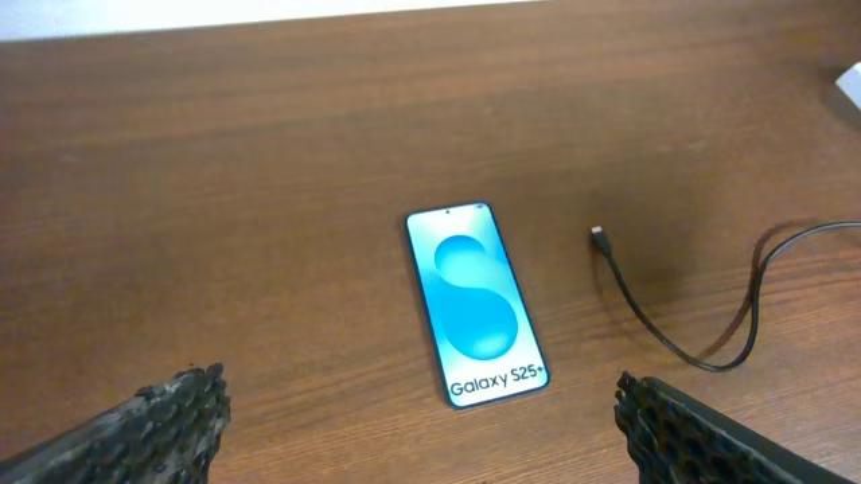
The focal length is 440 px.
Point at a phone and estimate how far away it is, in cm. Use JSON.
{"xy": [489, 350], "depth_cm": 31.7}
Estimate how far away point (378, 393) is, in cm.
30.5
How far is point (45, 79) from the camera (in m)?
0.412
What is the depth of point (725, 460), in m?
0.068
